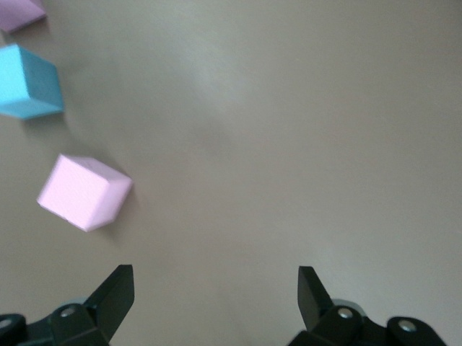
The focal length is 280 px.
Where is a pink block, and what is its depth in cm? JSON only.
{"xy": [84, 191], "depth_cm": 30.1}
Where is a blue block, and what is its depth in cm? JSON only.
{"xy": [29, 83], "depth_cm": 31.3}
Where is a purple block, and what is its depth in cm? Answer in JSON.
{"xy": [18, 14], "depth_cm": 35.0}
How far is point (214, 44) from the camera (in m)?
0.353
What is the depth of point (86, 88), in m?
0.363
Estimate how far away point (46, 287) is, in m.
0.370
